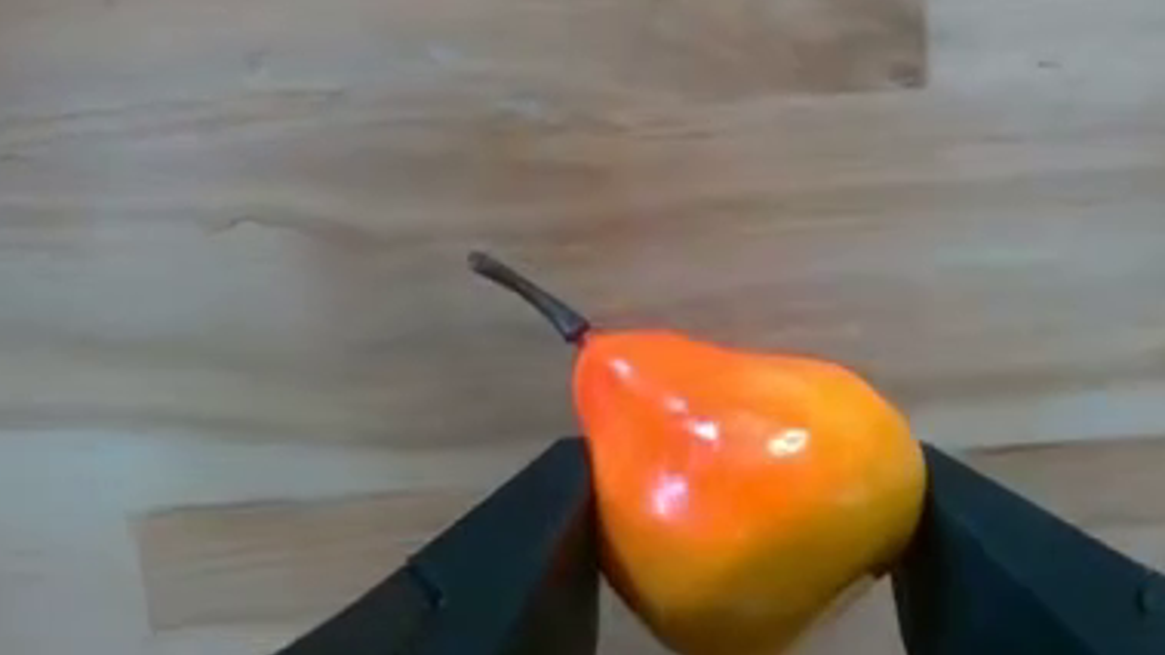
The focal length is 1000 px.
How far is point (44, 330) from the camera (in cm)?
11.3
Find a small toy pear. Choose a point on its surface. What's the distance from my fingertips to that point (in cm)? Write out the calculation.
Where the fingertips would meet: pixel (738, 487), depth ~ 11.0 cm
Small toy pear: pixel (748, 490), depth ~ 8.2 cm
Ahead = object depth - fingertip depth = 8.2 - 11.0 = -2.8 cm
Right of the fingertips ~ -0.2 cm
Down from the fingertips ~ -0.4 cm
Total distance = sqrt(ahead**2 + right**2 + down**2) = sqrt((-2.8)**2 + (-0.2)**2 + (-0.4)**2) = 2.8 cm
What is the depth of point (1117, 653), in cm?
6.0
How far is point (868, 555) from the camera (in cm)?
8.6
